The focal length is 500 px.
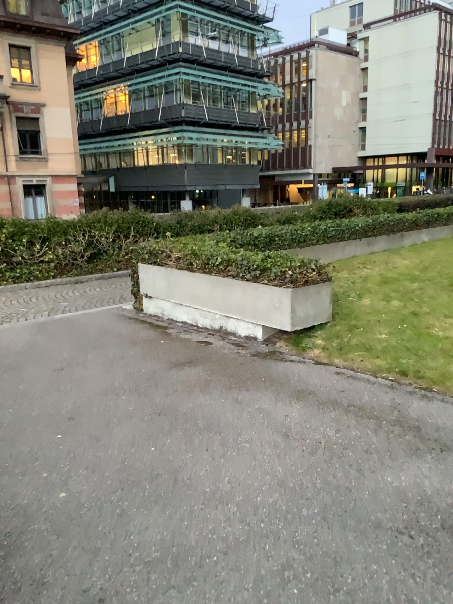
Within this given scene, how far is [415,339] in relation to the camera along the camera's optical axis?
446 cm

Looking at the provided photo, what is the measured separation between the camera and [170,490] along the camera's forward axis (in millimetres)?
2502

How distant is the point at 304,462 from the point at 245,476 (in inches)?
13.5

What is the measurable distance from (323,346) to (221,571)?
289cm

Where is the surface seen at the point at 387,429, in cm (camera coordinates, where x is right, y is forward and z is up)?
(97, 302, -81)

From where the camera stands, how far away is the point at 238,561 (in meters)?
2.01

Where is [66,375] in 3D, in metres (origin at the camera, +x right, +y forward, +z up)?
(-1.37, 4.31, -0.69)

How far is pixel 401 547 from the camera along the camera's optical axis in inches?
80.4

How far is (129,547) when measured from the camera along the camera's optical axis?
2109 millimetres

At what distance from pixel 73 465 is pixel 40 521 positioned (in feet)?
1.64

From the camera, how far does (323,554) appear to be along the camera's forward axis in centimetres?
202

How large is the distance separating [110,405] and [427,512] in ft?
7.22

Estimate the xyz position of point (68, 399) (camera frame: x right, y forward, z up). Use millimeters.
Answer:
(-1185, 3779, -780)

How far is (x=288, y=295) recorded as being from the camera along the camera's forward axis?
494 centimetres

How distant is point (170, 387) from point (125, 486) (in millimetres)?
1370

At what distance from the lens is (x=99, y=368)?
4441 mm

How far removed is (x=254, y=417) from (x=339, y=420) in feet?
1.78

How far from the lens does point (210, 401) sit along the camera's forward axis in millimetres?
3592
